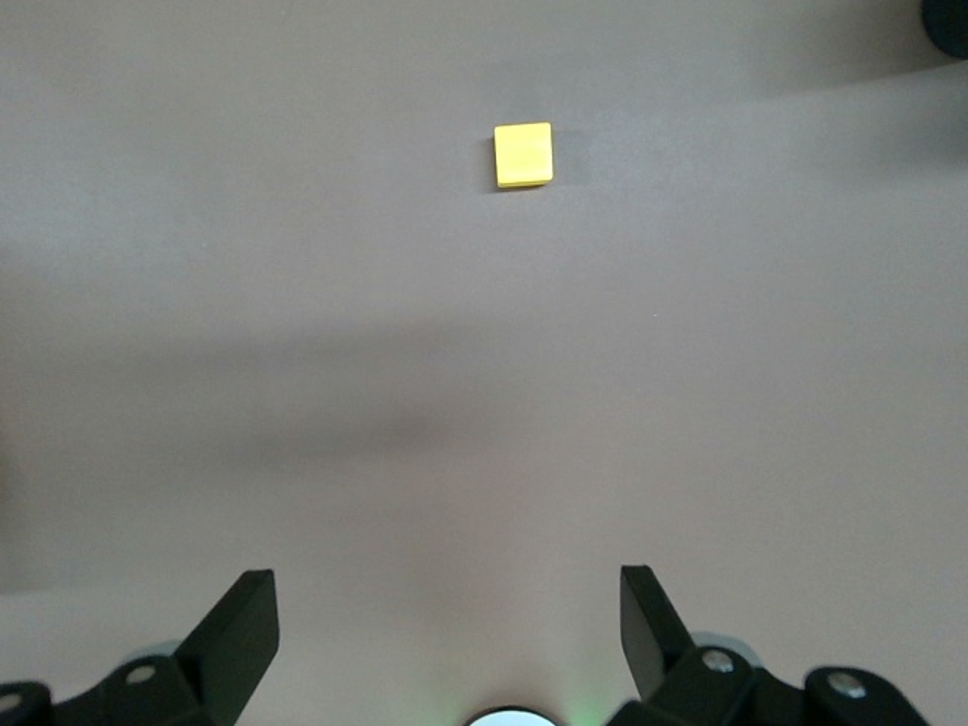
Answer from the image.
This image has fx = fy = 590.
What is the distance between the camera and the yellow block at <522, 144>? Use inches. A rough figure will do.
20 in
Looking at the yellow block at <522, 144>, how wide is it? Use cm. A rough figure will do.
5 cm
